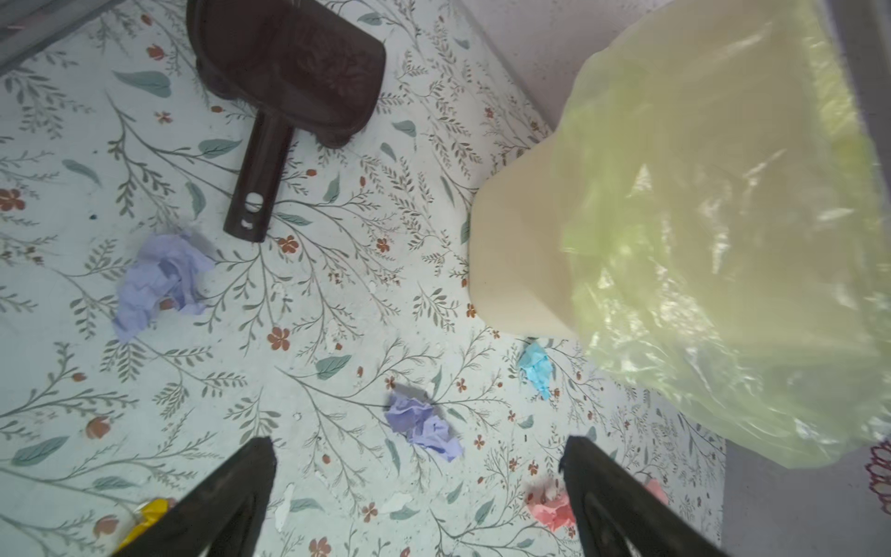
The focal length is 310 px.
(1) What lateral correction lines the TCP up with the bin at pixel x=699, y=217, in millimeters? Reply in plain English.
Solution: The lateral offset of the bin at pixel x=699, y=217 from the gripper fingertips is 145 mm right.
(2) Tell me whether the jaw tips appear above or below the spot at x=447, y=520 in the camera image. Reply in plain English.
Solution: In the camera image, the jaw tips are above the spot at x=447, y=520.
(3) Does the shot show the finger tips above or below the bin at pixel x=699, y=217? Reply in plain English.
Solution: In the shot, the finger tips are below the bin at pixel x=699, y=217.
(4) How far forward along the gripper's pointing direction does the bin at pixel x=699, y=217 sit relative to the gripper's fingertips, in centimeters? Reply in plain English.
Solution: The forward distance from the fingertips along the approach axis to the bin at pixel x=699, y=217 is 9.1 cm.
